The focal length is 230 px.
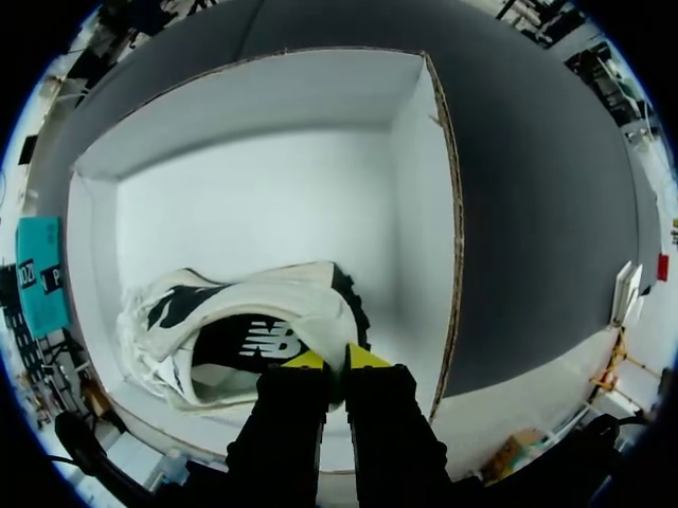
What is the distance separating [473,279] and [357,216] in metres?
0.137

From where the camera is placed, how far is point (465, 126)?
7.28 inches

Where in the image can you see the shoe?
(245, 328)

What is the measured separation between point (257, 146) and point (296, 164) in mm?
46

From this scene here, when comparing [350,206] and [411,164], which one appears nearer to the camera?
[411,164]

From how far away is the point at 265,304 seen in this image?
0.351 feet

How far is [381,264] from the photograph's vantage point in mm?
198

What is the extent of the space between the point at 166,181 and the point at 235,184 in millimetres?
101

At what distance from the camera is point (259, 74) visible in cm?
9.9

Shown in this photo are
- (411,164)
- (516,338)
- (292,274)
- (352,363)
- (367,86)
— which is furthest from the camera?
(516,338)

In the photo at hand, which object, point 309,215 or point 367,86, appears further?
point 309,215

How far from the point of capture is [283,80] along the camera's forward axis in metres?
0.111

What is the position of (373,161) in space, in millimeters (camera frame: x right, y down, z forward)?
(32, -91, 190)

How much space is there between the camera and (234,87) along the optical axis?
0.353 ft

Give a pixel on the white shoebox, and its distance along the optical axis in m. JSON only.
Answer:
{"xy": [265, 201], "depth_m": 0.194}

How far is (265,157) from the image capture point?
0.624 ft

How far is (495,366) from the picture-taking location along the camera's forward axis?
213 mm

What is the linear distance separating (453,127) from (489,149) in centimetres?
5.0

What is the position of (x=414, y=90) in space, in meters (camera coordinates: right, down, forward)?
(0.052, -0.115, 0.113)
